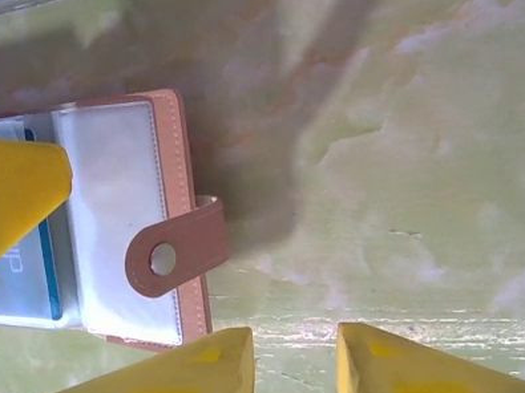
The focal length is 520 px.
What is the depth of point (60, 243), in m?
0.223
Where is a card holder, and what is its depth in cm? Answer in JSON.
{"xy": [126, 219], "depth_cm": 20.7}
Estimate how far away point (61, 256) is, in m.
0.223
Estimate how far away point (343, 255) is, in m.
0.192
